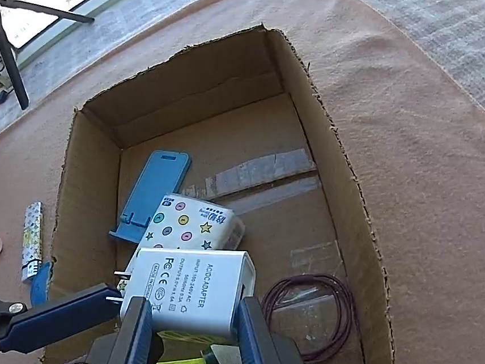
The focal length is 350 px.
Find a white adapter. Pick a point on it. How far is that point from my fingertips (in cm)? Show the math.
Where the fingertips would meet: pixel (195, 313), depth ≈ 12.9 cm
White adapter: pixel (191, 289), depth ≈ 12.6 cm
Ahead = object depth - fingertip depth = 12.6 - 12.9 = -0.3 cm
Right of the fingertips ≈ -0.1 cm
Down from the fingertips ≈ -1.0 cm
Total distance = √(ahead² + right² + down²) = √((-0.3)² + (-0.1)² + (-1.0)²) = 1.0 cm
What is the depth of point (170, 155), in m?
0.265
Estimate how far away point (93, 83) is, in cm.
39.8
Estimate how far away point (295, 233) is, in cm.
20.8
